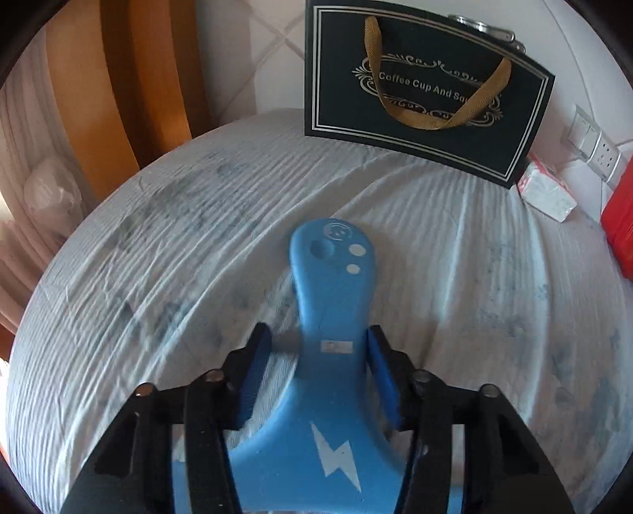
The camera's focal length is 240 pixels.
Looking through the camera, the striped tablecloth at <158, 257> is about 6.1 inches away.
Point <186, 254> sits 6.2 inches from the camera.
Between the blue three-armed toy at <328, 300> and point <130, 204>, the one lying at greater depth is point <130, 204>.
The blue three-armed toy at <328, 300> and the striped tablecloth at <158, 257> sit about 5.1 inches from each other.
